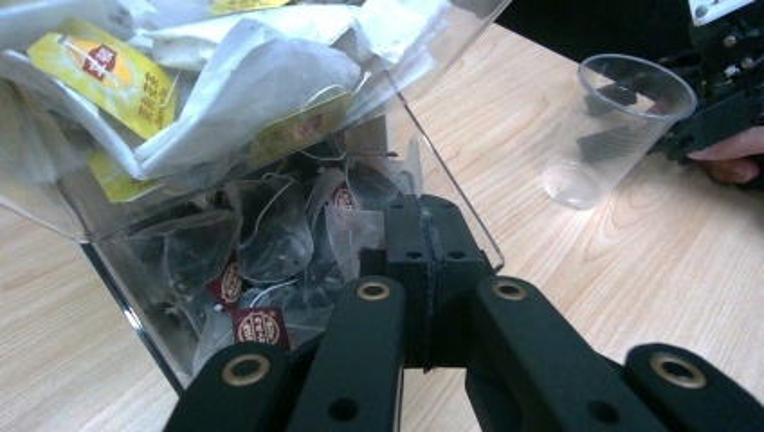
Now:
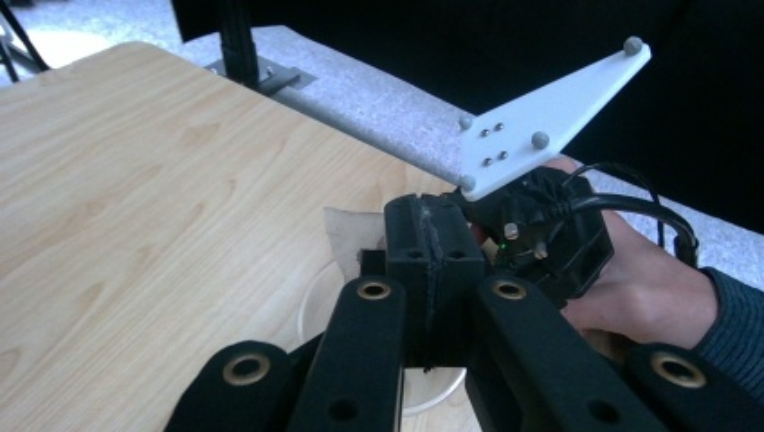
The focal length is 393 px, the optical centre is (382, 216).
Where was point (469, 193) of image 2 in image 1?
[700, 18]
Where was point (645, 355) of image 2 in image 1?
on the gripper
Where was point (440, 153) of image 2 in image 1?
hidden
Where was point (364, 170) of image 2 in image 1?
[559, 70]
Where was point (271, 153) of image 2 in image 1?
[487, 49]
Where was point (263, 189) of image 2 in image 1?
[484, 69]
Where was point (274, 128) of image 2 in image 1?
[487, 35]
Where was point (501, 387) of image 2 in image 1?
on the gripper
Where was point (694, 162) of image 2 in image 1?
out of view
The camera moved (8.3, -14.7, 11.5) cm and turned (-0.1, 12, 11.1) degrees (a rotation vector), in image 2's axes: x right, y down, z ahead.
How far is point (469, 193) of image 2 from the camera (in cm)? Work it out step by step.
Match in image 1: (700, 18)
Lens distortion: small
Corrected for the turn = (700, 18) rotated by (0.1, -12, -11.1) degrees = (546, -3)
Disparity in y = -3 - 193 = -196 px
Pixels from centre = -3 - 216 = -219 px
Depth = (focal length * move down - pixels from centre * move ahead) / disparity = (393 * (-14.7) - (-219) * 11.5) / (-196) = (-5777.1 - (-2518.5)) / (-196) = -3258.6 / (-196) = 16.6 cm
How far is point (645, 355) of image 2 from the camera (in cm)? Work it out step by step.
Match in image 1: it moves with the camera, so can't triangulate
Depth: about 5.8 cm
